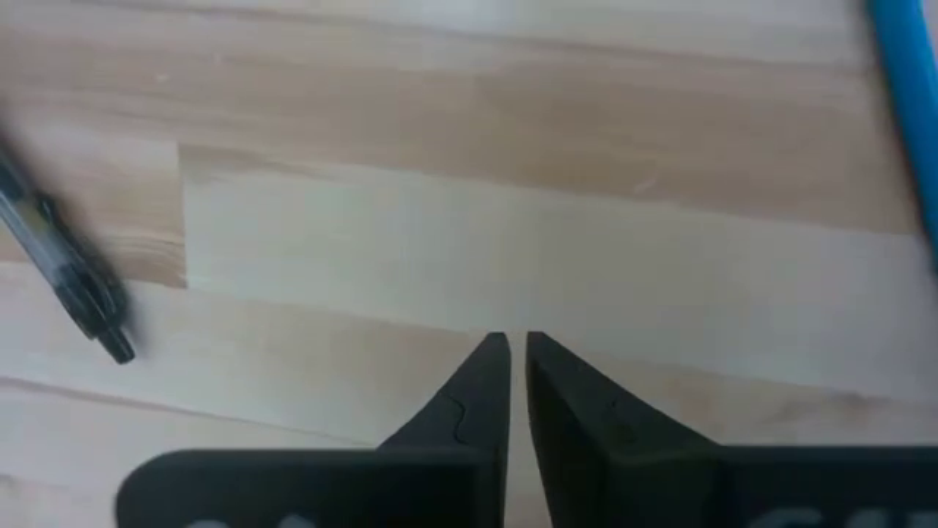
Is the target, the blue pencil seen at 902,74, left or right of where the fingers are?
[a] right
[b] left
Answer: a
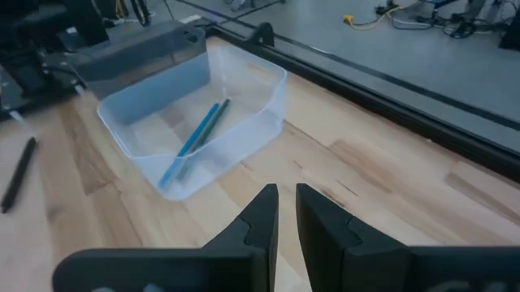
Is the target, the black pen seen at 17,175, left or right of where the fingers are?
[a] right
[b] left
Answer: b
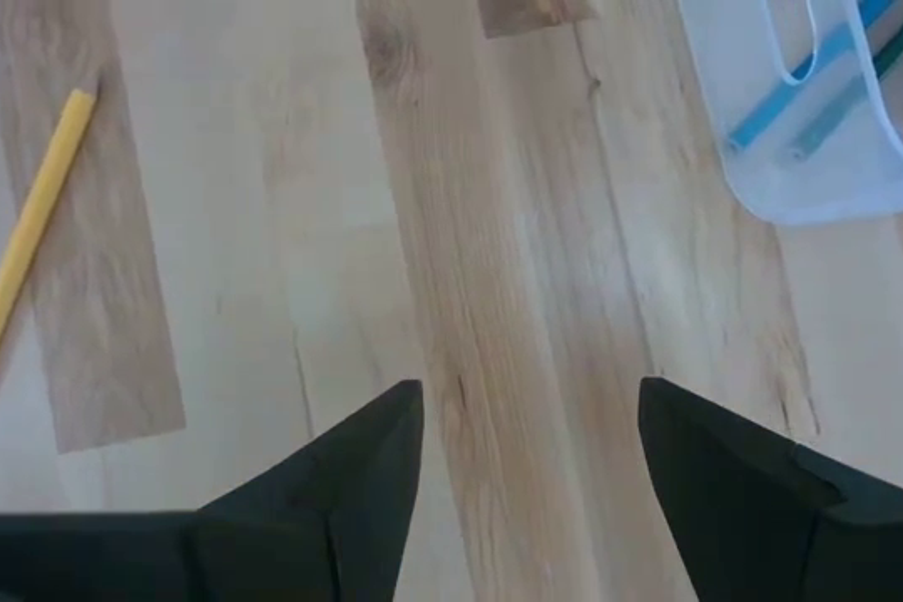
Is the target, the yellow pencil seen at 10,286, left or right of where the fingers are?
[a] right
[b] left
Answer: b
